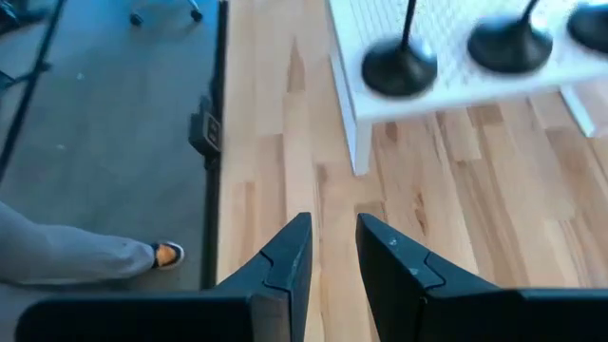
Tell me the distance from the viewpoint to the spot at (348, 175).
The estimated depth of the spot at (348, 175) from the camera is 42.3 centimeters.
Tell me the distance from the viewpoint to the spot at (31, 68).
The estimated depth of the spot at (31, 68) from the camera is 187.2 centimeters.
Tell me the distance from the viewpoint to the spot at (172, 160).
The estimated depth of the spot at (172, 160) from the camera is 148.5 centimeters.
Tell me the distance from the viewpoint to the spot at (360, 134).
The estimated depth of the spot at (360, 134) from the camera is 30.6 centimeters.
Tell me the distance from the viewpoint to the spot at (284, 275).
The estimated depth of the spot at (284, 275) from the camera is 6.3 centimeters.
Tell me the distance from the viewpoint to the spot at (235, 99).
The estimated depth of the spot at (235, 99) from the camera is 49.8 centimeters.
